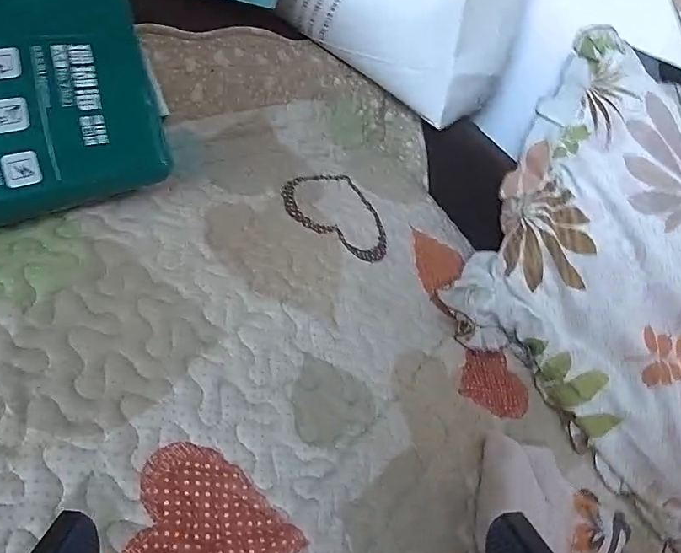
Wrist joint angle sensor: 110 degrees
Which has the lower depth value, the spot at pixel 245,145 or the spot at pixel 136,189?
The spot at pixel 136,189
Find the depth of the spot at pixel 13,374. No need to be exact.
195 mm
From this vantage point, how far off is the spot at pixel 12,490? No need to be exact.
163 mm
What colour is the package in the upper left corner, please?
Dark green
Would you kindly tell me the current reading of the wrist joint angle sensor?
The wrist joint angle sensor reads 110 degrees.
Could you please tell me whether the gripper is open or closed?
The gripper is open.
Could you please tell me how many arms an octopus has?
An octopus has eight arms.
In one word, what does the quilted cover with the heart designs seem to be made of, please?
Fabric
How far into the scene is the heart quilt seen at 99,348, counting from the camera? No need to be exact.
233 mm
